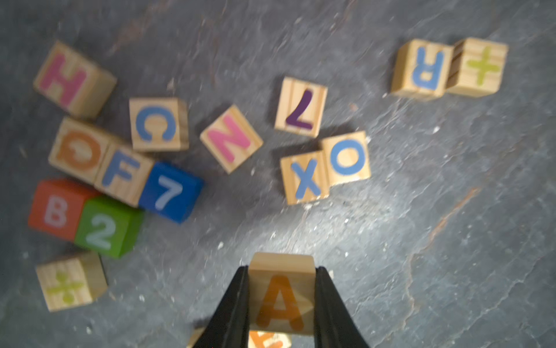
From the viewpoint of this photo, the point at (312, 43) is 13.7 centimeters away.
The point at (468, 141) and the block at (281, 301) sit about 17.4 centimeters from each other.
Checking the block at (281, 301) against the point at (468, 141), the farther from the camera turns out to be the point at (468, 141).
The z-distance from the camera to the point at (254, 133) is 12.7 centimeters.
